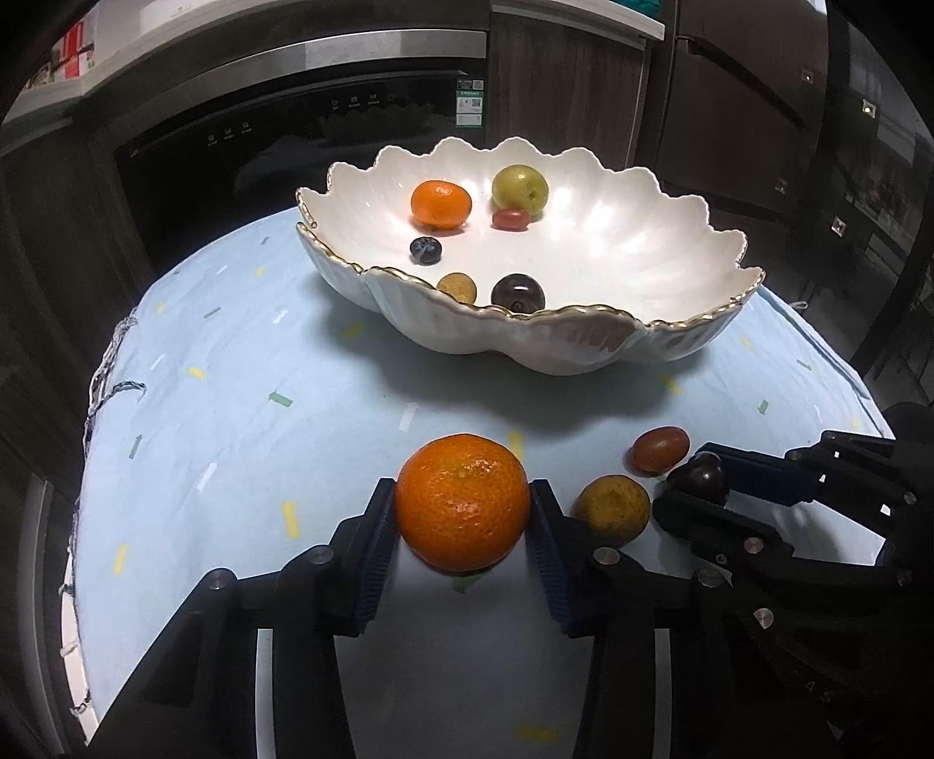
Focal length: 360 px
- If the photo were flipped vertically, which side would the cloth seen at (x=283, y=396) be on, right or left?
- left
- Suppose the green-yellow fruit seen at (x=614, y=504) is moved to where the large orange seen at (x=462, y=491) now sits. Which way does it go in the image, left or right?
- left
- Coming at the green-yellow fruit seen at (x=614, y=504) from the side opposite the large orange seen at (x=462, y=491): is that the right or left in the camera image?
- right
